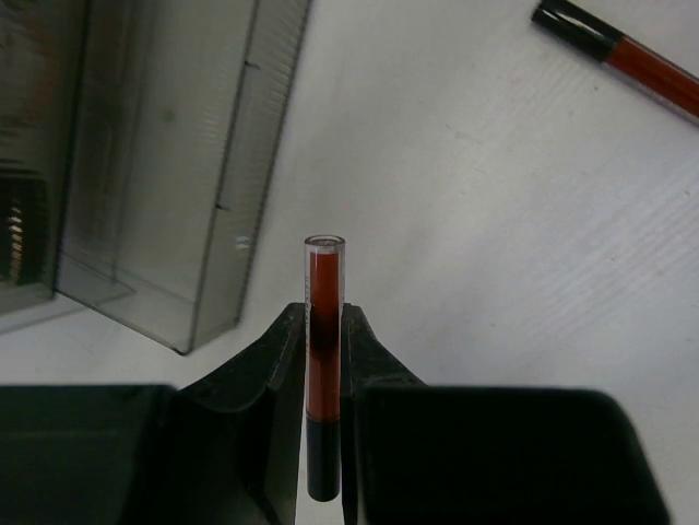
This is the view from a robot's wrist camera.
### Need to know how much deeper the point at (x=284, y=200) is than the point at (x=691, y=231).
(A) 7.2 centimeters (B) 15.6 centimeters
(A)

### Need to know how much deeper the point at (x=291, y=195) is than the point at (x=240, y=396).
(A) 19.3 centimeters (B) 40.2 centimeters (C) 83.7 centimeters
(A)

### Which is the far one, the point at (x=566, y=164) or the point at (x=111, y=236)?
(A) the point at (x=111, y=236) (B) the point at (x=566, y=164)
(A)

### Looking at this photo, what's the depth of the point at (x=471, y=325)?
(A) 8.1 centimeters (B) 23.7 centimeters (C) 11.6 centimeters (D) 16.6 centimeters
(B)

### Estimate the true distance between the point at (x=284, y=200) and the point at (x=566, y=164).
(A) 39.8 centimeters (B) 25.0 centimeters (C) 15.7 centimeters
(C)

